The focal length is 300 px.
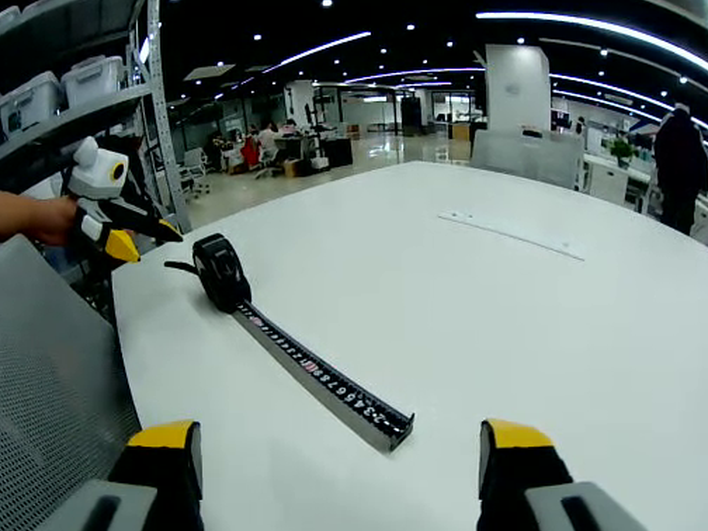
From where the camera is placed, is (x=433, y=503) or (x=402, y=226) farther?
(x=402, y=226)

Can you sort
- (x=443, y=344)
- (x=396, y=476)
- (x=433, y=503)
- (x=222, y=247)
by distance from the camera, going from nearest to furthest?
(x=433, y=503) → (x=396, y=476) → (x=443, y=344) → (x=222, y=247)

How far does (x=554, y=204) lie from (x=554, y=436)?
0.673 m

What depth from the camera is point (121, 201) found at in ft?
1.066

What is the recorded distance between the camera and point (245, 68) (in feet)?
15.245

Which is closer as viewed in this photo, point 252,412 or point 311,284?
point 252,412

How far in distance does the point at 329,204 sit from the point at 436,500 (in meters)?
0.635

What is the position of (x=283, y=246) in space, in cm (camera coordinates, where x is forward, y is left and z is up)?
(49.1, 11.9, 3.3)

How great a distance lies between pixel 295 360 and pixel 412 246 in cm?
27.3

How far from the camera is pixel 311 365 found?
0.786 ft

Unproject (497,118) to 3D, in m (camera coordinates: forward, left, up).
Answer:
(4.647, -2.719, 2.804)

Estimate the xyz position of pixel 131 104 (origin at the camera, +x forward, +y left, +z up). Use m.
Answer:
(0.794, 0.860, 0.658)

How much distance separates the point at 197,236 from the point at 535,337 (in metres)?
0.648

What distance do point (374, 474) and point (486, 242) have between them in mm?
397

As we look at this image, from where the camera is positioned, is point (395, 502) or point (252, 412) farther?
point (252, 412)

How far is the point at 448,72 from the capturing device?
16.826 feet

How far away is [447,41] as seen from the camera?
4.450 metres

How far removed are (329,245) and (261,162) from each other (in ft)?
16.584

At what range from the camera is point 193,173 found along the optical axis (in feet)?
14.161

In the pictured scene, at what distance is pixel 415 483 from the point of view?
15.0 cm

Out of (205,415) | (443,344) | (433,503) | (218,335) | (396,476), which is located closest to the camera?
(433,503)

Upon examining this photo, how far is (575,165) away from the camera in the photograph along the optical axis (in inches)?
32.78

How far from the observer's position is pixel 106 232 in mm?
241
